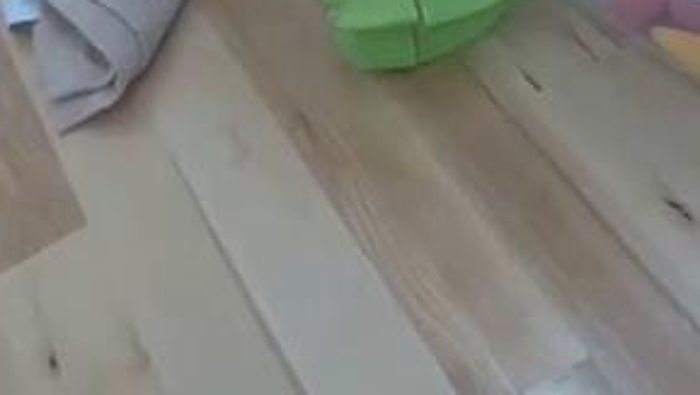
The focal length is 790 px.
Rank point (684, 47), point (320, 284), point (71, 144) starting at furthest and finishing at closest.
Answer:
point (71, 144) → point (684, 47) → point (320, 284)

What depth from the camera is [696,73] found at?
0.31 meters

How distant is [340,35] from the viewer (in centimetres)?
31.8

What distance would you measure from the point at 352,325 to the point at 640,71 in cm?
15.2

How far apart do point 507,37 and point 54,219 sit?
0.20 meters

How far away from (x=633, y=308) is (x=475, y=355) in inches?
2.16

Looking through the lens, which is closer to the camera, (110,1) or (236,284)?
(236,284)

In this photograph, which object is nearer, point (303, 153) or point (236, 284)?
point (236, 284)

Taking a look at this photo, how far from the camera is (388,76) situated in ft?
1.10

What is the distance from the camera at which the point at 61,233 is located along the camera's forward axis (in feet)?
1.03

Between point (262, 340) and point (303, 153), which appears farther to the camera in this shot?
point (303, 153)

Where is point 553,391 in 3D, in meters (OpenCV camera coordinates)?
(0.066, 0.064, 0.258)

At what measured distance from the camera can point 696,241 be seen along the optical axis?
28.2cm

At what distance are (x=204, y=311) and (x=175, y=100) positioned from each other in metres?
0.10

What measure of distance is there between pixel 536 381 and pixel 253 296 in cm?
10.4

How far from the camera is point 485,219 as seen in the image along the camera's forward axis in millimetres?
295

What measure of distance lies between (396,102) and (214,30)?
0.09 meters

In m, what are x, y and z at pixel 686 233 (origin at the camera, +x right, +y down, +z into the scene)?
(0.116, 0.014, 0.284)

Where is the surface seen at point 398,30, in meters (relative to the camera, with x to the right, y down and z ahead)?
(0.017, -0.062, 0.309)

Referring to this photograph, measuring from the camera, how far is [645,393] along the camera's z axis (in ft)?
0.83

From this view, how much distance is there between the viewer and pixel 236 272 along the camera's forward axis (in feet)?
0.97

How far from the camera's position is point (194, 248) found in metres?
0.30

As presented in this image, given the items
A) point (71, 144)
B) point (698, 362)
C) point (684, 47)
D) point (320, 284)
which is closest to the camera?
point (698, 362)
